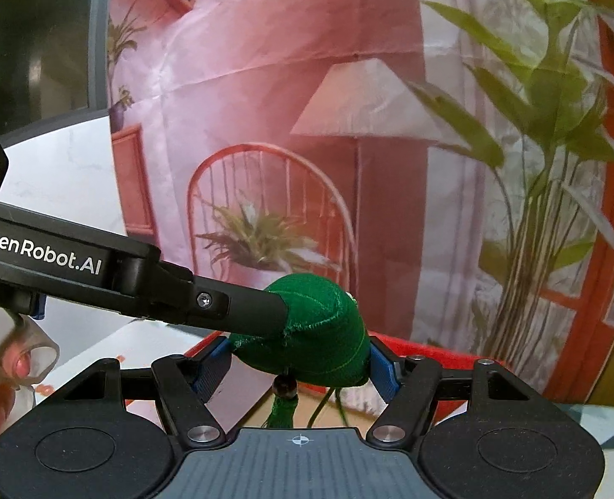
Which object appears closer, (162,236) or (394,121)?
(394,121)

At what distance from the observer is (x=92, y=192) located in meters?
0.933

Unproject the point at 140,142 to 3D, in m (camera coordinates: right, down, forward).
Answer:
(-0.430, -0.285, 0.707)

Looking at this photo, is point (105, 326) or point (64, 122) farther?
point (105, 326)

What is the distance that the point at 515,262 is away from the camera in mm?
400

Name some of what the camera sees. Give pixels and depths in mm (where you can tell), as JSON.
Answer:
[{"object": "green stuffed pouch", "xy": [320, 336]}, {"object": "dark bead", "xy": [284, 387], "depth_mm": 124}, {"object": "green tassel", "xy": [284, 414]}]

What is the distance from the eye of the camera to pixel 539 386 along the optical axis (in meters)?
0.408

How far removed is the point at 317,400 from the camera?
14.91 inches

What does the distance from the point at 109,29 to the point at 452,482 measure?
112.5cm

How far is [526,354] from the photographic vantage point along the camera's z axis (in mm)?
418

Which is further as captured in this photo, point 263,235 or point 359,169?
point 263,235

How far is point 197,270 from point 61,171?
702 mm

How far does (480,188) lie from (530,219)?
8.9 cm

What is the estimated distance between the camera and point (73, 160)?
86.8 cm

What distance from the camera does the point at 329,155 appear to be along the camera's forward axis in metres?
0.494

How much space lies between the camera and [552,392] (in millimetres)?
395

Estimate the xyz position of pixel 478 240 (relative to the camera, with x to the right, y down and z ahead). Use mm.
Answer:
(258, -17, 423)

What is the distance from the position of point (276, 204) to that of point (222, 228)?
0.522 ft
